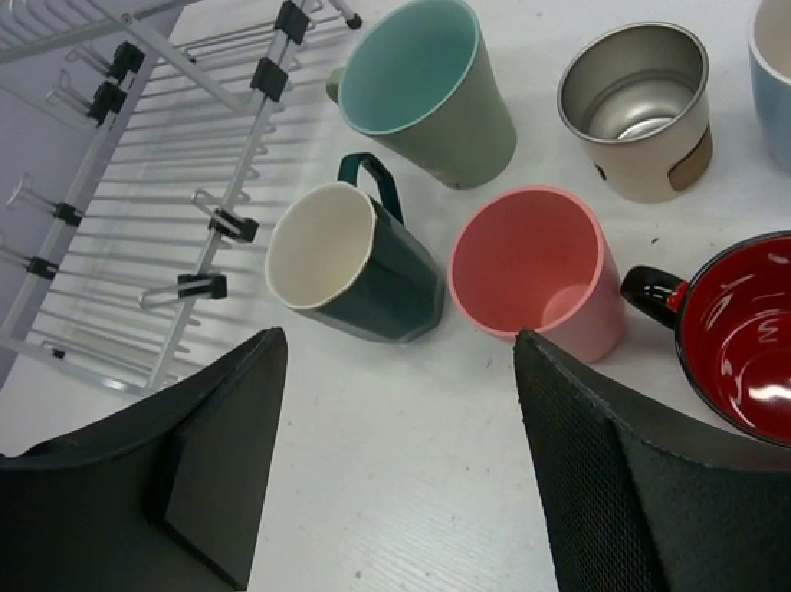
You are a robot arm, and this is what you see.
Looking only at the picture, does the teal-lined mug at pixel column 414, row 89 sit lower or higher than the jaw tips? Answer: Higher.
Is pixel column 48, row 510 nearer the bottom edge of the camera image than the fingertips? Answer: Yes.
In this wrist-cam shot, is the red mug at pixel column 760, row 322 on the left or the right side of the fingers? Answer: Right.
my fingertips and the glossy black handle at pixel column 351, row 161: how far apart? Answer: 0.237 meters.
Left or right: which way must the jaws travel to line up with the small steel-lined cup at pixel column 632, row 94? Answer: Right.
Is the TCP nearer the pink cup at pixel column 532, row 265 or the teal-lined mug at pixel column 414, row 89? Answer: The pink cup.
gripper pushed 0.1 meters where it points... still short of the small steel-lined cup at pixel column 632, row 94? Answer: Yes.
